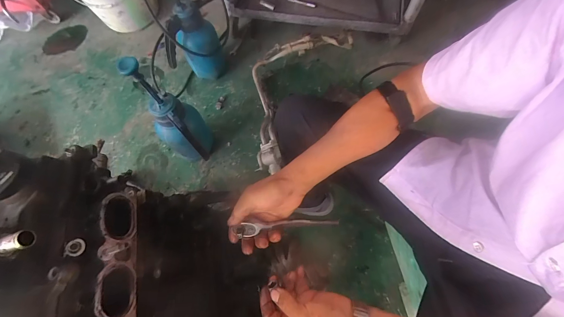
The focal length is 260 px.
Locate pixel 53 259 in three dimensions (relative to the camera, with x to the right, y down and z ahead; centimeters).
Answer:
(-24.1, 10.7, 27.6)

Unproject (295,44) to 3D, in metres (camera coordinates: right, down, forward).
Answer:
(0.046, -0.389, 0.896)

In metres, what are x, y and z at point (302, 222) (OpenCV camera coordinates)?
(0.032, 0.101, 0.415)

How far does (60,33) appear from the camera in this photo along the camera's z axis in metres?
1.112

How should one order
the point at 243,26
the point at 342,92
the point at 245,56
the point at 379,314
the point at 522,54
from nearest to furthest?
the point at 522,54, the point at 379,314, the point at 342,92, the point at 243,26, the point at 245,56

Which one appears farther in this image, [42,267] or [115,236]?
[115,236]

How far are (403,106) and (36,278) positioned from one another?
1.515 ft

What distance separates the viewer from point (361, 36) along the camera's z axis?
1.016 meters

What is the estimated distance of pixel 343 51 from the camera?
3.387 ft

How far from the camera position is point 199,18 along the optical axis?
31.59 inches

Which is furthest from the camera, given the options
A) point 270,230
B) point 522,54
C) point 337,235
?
point 337,235

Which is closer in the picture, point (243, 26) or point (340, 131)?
point (340, 131)

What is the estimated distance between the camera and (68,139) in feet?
3.024

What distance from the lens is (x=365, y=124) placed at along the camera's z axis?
0.359 metres

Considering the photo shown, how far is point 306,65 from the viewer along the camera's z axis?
1.031 meters

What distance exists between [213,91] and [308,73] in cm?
37.1

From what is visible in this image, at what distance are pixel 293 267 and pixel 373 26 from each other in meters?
0.911

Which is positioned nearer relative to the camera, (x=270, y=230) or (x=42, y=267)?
(x=42, y=267)

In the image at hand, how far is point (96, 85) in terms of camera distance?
3.420ft

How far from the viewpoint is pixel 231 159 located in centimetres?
90.3

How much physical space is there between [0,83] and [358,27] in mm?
1410

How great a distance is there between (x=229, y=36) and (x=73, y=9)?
0.706m

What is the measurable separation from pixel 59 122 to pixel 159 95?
0.568 m
